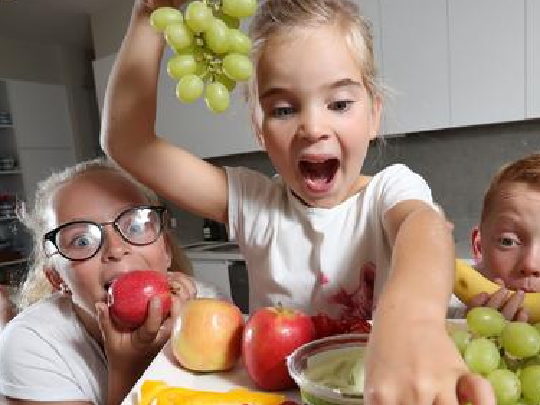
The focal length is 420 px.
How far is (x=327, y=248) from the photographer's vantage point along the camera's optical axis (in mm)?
728

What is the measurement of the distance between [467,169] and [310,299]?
78.6 inches

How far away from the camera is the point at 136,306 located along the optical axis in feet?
2.03

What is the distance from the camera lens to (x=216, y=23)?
0.43 m

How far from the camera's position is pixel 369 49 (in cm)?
70

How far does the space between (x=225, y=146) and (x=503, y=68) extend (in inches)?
70.1

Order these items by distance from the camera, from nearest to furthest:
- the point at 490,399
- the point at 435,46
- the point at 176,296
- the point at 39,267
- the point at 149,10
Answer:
the point at 490,399, the point at 149,10, the point at 176,296, the point at 39,267, the point at 435,46

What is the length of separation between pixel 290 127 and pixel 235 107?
2.01 meters

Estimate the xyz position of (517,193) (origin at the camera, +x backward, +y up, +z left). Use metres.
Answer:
(-0.71, 0.02, -0.44)

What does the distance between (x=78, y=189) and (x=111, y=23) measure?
3410mm

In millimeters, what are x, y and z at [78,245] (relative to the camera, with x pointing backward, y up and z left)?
(-723, -72, 313)

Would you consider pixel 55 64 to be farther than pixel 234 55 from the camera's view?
Yes

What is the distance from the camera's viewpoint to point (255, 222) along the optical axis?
0.81m

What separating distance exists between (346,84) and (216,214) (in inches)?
14.9

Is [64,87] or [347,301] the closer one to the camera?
[347,301]

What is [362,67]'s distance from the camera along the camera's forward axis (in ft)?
2.15

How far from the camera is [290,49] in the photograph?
612 mm

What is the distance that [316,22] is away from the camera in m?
0.63

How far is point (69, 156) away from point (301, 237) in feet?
14.4

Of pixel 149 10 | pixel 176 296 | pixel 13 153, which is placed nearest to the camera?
pixel 149 10

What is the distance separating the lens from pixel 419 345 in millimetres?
256

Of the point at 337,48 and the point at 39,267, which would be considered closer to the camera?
the point at 337,48

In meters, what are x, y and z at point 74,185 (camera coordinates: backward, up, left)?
(-0.80, 0.03, 0.36)
